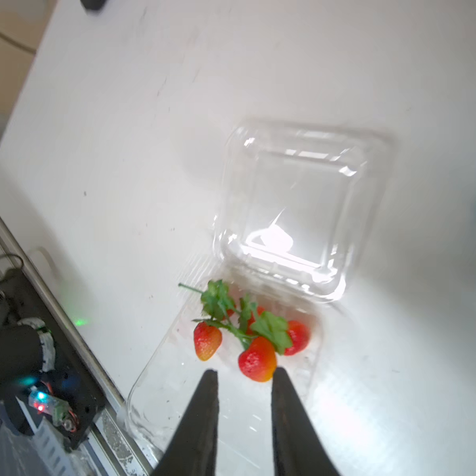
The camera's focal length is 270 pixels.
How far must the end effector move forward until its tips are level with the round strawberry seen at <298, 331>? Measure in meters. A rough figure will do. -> 0.07 m
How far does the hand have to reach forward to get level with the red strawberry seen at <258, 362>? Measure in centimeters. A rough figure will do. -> 6 cm
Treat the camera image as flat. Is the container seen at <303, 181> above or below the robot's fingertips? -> above
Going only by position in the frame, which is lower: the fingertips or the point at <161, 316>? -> the fingertips
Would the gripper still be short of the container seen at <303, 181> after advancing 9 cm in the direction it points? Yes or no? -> yes
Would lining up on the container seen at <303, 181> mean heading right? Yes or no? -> yes
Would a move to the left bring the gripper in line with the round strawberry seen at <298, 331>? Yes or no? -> no
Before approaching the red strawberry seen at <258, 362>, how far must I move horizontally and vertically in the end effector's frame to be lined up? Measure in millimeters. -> 14 mm right and 55 mm down
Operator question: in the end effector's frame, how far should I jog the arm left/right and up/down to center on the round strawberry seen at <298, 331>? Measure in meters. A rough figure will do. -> 0.04 m right and 0.05 m down
